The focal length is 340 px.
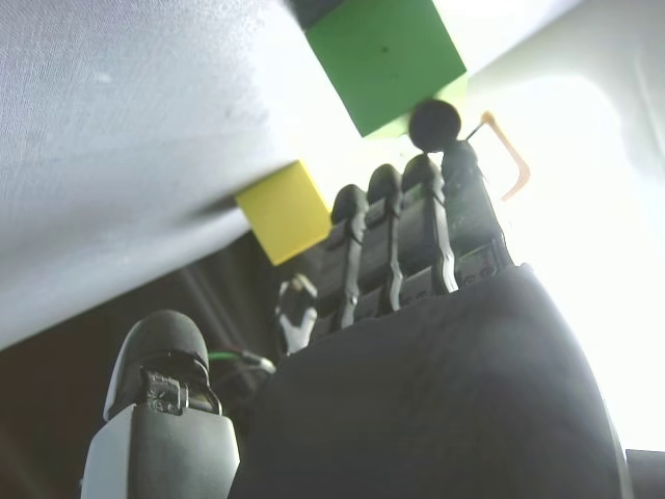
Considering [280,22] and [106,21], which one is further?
[280,22]

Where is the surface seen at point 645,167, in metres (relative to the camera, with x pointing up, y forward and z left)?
(0.144, 0.496, -0.427)

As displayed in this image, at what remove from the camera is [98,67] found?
123 millimetres

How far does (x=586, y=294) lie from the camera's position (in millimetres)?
636

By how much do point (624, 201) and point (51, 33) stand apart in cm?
67.4

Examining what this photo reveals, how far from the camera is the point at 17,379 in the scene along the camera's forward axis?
623 mm

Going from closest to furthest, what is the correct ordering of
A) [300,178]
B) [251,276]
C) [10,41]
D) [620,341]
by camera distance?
[10,41]
[300,178]
[620,341]
[251,276]

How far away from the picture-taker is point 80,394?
695 mm

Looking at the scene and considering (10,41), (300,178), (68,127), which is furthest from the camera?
(300,178)

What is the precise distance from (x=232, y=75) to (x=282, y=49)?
2.9 cm

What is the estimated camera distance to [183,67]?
0.489 ft

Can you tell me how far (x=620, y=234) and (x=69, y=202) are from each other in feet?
2.32

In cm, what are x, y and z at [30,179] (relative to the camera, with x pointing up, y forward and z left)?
(4.4, 16.9, 16.5)

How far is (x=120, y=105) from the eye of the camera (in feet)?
0.50

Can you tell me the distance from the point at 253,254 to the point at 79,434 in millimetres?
599

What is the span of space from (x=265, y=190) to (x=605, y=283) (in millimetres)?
601

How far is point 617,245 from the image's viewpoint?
56.9 centimetres

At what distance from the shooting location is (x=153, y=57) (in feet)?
0.44

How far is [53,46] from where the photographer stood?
0.341ft

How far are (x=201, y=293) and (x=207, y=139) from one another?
78.0 cm

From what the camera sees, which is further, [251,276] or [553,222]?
[251,276]

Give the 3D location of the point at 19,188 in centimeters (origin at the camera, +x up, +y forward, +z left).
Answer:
(4.0, 17.1, 17.3)

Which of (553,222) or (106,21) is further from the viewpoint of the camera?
(553,222)
